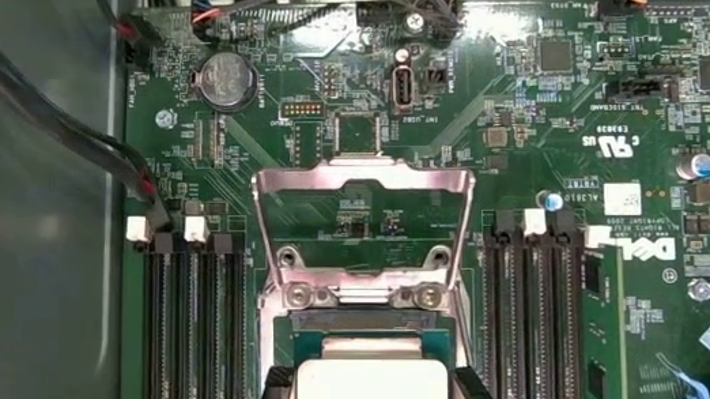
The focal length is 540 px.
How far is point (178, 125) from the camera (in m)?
0.204
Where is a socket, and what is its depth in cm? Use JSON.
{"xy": [362, 320], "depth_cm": 15.5}
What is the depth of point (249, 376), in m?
0.194
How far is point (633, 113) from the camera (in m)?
0.196
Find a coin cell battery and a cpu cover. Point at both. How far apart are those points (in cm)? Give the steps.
Coin cell battery: at (226, 81), depth: about 19.8 cm
Cpu cover: at (362, 176), depth: about 14.5 cm
Offset across the image: about 5.8 cm
Depth offset = 19.8 - 14.5 = 5.3 cm
Total distance = sqrt(offset across the image^2 + depth offset^2) = sqrt(5.8^2 + 5.3^2) = 7.9 cm
